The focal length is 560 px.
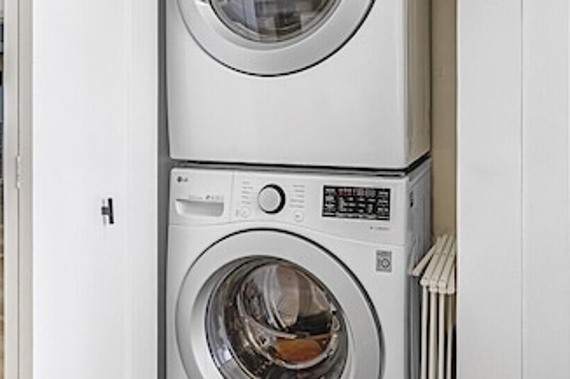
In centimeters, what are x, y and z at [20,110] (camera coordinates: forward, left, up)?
(115, 54, 16)

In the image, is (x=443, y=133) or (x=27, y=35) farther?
(x=443, y=133)

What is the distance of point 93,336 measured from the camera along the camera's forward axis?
1.40m

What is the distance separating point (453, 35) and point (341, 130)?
98 cm

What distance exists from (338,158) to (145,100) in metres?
0.55

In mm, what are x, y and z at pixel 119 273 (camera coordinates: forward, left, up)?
(1496, 428, -212)

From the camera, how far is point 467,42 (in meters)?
1.23

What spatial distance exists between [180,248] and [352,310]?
0.52 meters

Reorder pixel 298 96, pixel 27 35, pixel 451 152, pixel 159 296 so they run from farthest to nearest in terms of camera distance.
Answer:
pixel 451 152 > pixel 159 296 > pixel 298 96 > pixel 27 35

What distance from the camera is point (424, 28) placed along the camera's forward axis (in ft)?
5.85

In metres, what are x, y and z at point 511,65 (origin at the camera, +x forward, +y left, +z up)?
(1.21, -0.49, 0.27)

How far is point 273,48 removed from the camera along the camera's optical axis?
1.50 metres

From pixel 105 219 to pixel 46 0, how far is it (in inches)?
21.4

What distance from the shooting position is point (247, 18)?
1.58 m

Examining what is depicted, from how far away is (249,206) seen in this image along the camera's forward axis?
156 centimetres

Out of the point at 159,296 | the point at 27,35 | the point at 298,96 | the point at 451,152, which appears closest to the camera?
the point at 27,35

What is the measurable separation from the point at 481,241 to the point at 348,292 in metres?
0.36

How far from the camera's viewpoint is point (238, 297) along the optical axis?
170cm

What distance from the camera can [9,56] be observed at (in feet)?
3.74

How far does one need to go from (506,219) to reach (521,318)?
0.21 m

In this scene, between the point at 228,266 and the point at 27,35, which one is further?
the point at 228,266

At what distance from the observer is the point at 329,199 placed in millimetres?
1481
